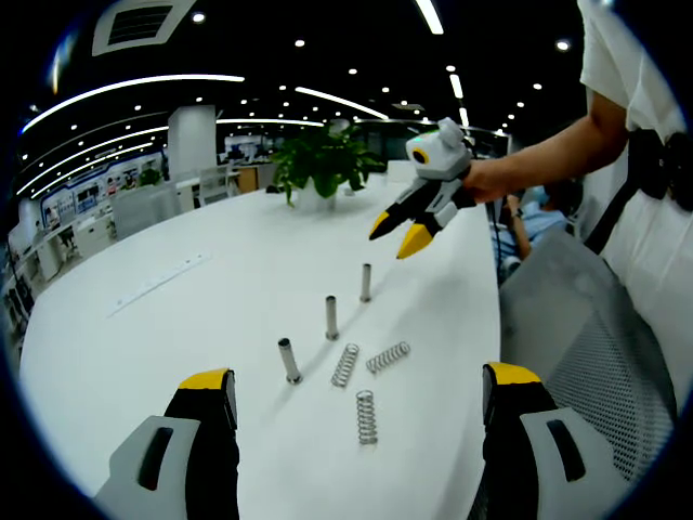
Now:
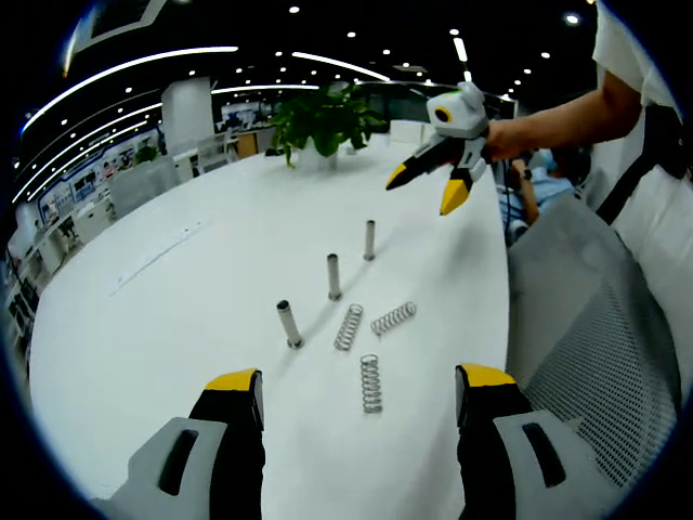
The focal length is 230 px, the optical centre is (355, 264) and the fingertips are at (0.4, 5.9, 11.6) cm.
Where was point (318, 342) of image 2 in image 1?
[316, 379]
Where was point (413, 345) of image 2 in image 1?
[407, 381]
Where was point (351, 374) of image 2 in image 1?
[347, 409]
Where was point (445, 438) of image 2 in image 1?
[439, 468]
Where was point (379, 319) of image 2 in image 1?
[374, 357]
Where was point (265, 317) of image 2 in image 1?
[263, 350]
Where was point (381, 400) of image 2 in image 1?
[376, 432]
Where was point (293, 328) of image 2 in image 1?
[293, 365]
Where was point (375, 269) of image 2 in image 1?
[370, 310]
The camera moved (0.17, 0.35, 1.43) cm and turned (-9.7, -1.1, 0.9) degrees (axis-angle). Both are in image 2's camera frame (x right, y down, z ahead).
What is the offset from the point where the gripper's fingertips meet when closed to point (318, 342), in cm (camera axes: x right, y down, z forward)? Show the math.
Match in image 1: (316, 379)
Lens distortion: small
Corrected for the turn = (316, 379) rotated by (9.7, 1.1, -0.9) degrees = (324, 334)
Shift in y = 334 - 342 = -8 px, too small to triangulate
Estimated depth: about 21.8 cm
Right of the camera: about -3.6 cm
Down from the camera: about 7.8 cm
Offset = (right, down, depth) - fingertips = (-3.6, 7.8, 21.8) - (0.4, 5.9, 11.6) = (-4.0, 1.9, 10.2) cm
Between the fingers? no
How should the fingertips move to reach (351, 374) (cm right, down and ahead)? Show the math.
Match in image 1: (347, 409)
Lens distortion: too large to triangulate
Estimated depth: about 19.1 cm
Right of the camera: about -0.3 cm
Down from the camera: about 9.9 cm
Offset = (right, down, depth) - fingertips = (-0.3, 9.9, 19.1) - (0.4, 5.9, 11.6) = (-0.7, 4.0, 7.5) cm
Between the fingers? no
